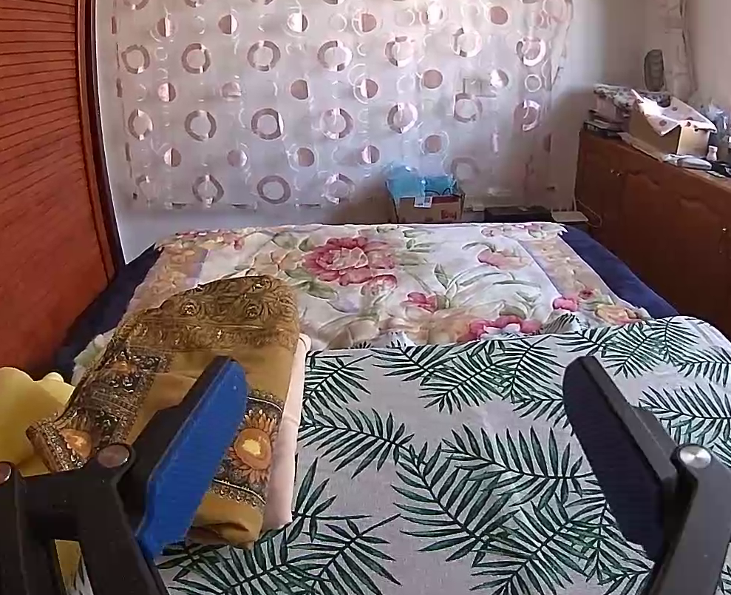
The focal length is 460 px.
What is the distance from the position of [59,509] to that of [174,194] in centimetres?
218.5

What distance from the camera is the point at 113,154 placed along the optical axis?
1881 millimetres

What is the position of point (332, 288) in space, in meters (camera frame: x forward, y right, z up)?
(1.146, -0.081, 0.022)

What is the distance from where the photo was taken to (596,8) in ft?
5.58

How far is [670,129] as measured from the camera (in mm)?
1387

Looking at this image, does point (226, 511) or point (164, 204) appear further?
point (164, 204)

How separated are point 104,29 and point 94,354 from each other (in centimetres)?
169.7

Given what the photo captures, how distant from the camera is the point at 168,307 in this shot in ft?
1.46

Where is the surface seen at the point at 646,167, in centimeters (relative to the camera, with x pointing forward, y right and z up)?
(155.5, 114.1, 50.6)

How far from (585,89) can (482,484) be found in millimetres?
2187

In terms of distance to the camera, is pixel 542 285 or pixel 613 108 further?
pixel 613 108

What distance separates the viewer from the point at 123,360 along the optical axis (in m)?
0.38

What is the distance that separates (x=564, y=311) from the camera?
1.00 m

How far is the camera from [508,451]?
13.72 inches

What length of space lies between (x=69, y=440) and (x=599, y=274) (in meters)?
1.27

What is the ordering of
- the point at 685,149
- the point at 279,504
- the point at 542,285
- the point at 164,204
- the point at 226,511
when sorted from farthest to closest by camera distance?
the point at 164,204
the point at 685,149
the point at 542,285
the point at 279,504
the point at 226,511

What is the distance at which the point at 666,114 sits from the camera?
4.822 ft
